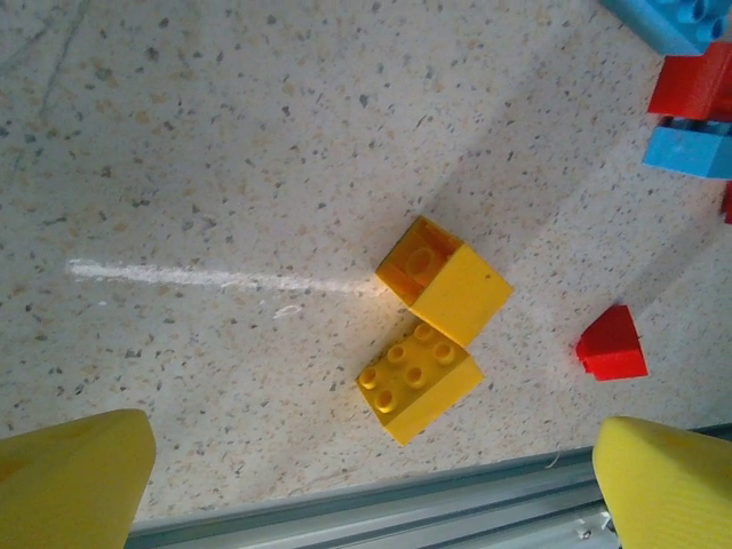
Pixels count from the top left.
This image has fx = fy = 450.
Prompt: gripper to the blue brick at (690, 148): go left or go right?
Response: Right.

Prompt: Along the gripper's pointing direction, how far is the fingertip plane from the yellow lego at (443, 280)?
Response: 7.7 cm.

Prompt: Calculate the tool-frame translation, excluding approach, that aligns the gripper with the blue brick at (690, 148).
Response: Right 14.7 cm, up 3.2 cm.

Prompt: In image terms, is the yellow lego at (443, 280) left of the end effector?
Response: no

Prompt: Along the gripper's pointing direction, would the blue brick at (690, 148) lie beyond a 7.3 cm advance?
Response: yes

